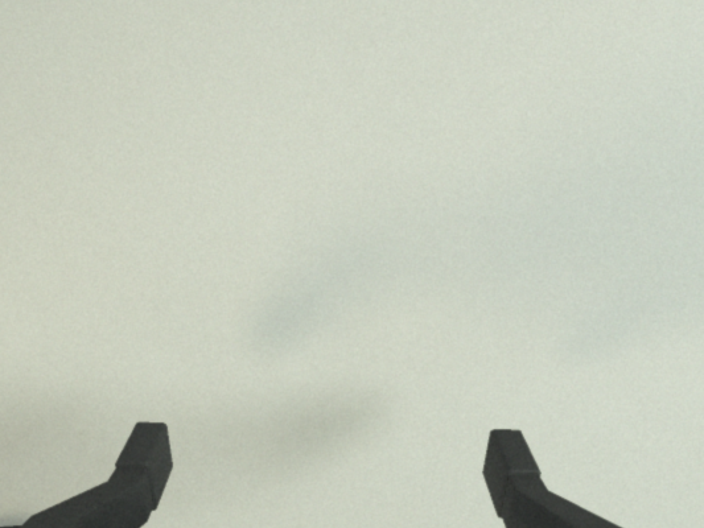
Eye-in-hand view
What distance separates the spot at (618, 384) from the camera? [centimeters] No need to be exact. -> It's roughly 17 cm from the lens.
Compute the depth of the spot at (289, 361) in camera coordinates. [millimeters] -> About 168 mm.
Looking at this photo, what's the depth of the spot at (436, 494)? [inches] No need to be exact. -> Roughly 8 in.
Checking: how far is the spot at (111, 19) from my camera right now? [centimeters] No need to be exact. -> I'd say 13 cm.
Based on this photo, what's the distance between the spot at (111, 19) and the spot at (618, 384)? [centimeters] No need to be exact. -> Just about 19 cm.
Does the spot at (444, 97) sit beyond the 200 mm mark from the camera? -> no
